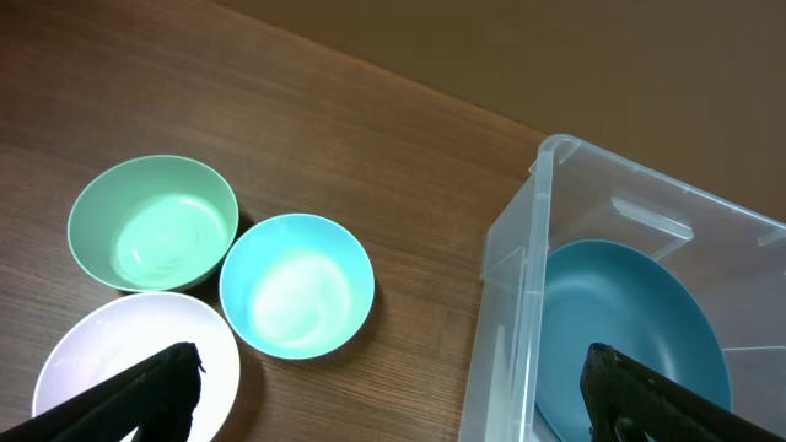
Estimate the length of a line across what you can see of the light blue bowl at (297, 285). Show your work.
Real size ~ 12.1 cm
Opposite edges: (220, 286), (373, 286)
Apparent size = 373 - 220 = 153 px
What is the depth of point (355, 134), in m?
0.461
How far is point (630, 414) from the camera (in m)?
0.078
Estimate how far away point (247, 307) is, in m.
0.340
